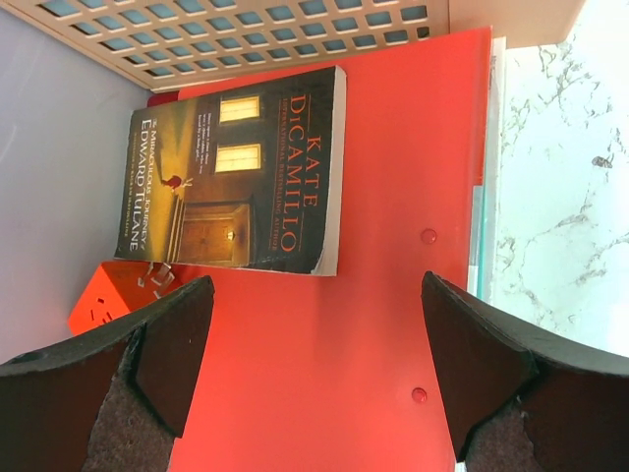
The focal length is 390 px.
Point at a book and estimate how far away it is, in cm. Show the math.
Position in the image: (234, 171)
Endpoints: (226, 266), (240, 88)
Apparent span = sqrt((240 - 226)^2 + (266 - 88)^2) = 179 px
True span: about 12.5 cm
Distance = focal length * true span / apparent span = 390 * 12.5 / 179 = 27.2 cm
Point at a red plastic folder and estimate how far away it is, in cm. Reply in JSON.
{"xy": [315, 361], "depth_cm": 24.2}
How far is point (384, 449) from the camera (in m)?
0.216
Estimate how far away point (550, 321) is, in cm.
22.9
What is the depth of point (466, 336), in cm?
10.4
